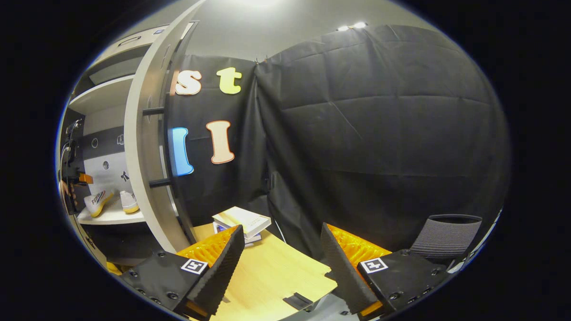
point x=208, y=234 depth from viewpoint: 0.652 m
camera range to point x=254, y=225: 0.618 m
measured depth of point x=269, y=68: 0.903 m
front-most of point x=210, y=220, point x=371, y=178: point x=371, y=178
